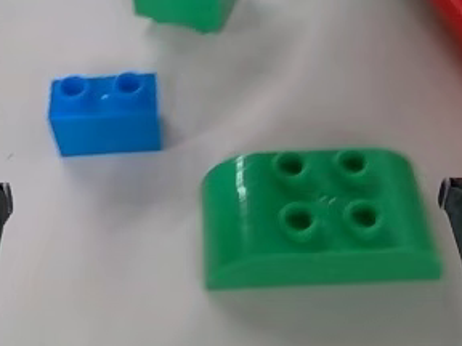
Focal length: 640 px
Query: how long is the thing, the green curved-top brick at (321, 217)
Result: Around 2.3 inches, longest side.
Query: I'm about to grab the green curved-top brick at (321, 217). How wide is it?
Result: 1.4 inches wide.
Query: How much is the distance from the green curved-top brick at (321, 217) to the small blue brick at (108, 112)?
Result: Best guess: 2.7 inches.
